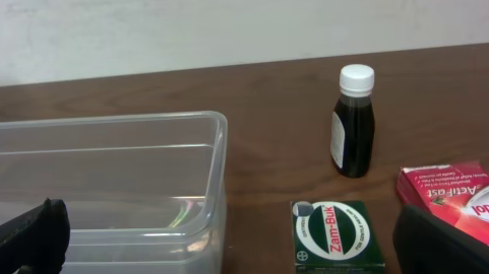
If the gripper shifted slightly left, as seen from its camera, would its distance to the bottle at (352, 128) become smaller or larger? larger
To tow the red box at (453, 190) further from the centre of the photo, which side of it should the rope be tied to, left or right? right
If this photo were rotated 180 degrees, would the red box at (453, 190) end up left of centre? yes
